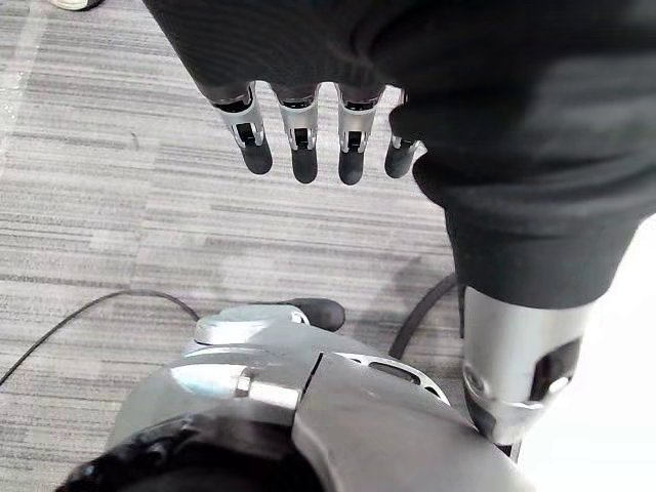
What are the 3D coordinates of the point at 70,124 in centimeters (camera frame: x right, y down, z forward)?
(-52.3, -25.7, 60.8)

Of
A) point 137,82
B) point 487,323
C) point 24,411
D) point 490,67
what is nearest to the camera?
point 490,67

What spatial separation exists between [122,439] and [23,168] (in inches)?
29.91

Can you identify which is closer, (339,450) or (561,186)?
(561,186)

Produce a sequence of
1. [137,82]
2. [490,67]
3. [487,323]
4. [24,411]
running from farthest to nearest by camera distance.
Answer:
[137,82]
[24,411]
[487,323]
[490,67]

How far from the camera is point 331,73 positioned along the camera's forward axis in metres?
0.083

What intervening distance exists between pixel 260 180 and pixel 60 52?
0.492m

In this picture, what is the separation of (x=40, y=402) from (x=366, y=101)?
740 mm

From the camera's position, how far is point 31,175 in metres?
0.589

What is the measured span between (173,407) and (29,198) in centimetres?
73.1

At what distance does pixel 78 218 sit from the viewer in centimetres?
58.5

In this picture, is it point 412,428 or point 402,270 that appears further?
point 402,270

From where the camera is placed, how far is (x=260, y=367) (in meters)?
0.109

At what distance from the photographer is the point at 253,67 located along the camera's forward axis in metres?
0.083

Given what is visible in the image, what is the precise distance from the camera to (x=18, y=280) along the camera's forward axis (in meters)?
0.562

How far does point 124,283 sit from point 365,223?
46.6cm

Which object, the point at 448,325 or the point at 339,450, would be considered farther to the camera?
the point at 448,325

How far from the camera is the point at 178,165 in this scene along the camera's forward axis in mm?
612

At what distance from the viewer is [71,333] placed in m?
0.556

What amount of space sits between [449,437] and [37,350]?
29.09 inches

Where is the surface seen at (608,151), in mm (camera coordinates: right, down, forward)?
(41, -16, 47)

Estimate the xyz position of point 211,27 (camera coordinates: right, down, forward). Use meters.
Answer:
(-0.028, -0.052, 0.070)

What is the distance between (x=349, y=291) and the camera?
60.0cm
